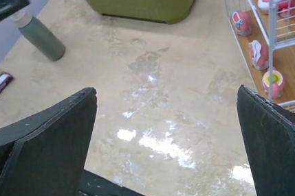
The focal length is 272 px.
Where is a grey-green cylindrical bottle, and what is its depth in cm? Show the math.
Position in the image: (39, 36)
Edge pixels: (31, 42), (46, 27)
Size in pixels = sqrt((46 - 31)^2 + (42 - 27)^2) = 21 px
Actual size ≈ 5.8 cm
Distance from the camera = focal length * actual size / size in pixels = 272 * 5.8 / 21 = 75.1 cm
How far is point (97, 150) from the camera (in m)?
0.59
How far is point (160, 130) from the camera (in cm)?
57.1
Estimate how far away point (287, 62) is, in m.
0.56
